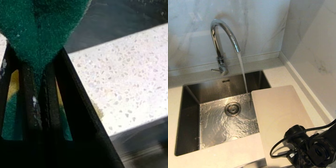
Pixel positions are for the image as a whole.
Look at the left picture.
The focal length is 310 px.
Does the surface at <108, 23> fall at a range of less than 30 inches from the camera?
yes

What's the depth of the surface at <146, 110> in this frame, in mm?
342 millimeters

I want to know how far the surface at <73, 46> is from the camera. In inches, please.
24.5 inches

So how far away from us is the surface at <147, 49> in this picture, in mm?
376 millimeters

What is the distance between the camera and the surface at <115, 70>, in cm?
35.7 centimeters

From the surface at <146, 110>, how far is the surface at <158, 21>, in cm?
38.6 centimeters

